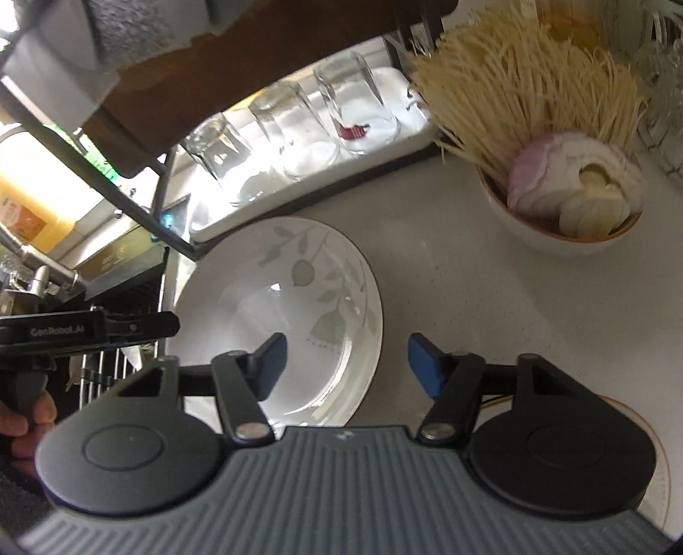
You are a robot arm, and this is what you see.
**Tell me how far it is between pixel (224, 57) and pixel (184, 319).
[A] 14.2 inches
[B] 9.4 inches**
B

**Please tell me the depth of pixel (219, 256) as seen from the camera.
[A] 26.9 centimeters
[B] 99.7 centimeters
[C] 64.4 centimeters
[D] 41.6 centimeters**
A

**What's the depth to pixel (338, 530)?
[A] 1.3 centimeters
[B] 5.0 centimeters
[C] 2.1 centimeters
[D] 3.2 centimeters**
D

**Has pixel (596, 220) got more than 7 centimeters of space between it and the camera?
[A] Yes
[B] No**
A

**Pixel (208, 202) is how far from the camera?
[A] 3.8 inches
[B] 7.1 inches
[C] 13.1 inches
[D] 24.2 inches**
C

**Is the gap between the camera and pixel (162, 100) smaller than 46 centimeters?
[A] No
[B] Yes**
B

